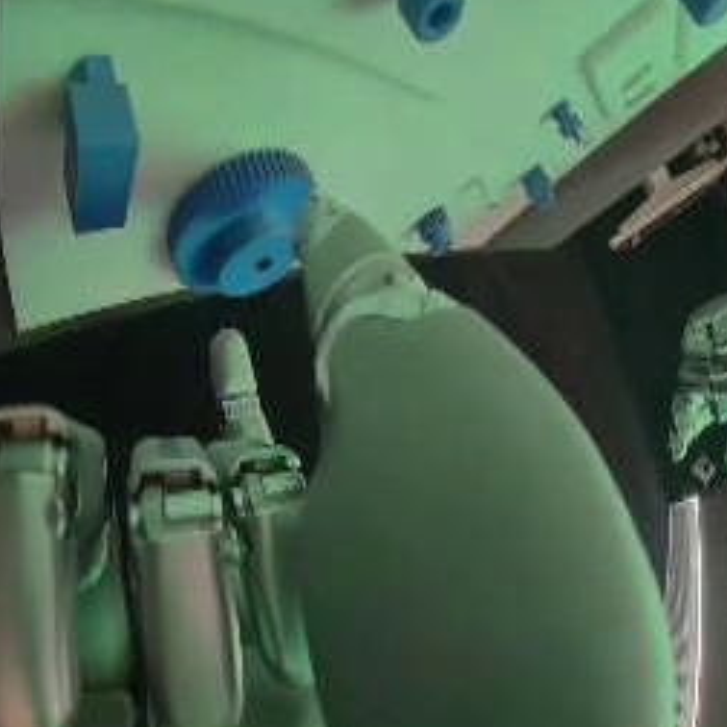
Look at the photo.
Question: Measure how much further back the point at (540, 70) is relative to the gear seen at (240, 223).
Answer: About 28mm.

Question: Depth estimate for the point at (483, 102), please.
Answer: About 163mm.

Question: From this vantage point, how far off is the point at (209, 261)?
Answer: About 135mm.

Question: how far is it the point at (448, 174) to the gear seen at (240, 223)
Answer: About 136mm.

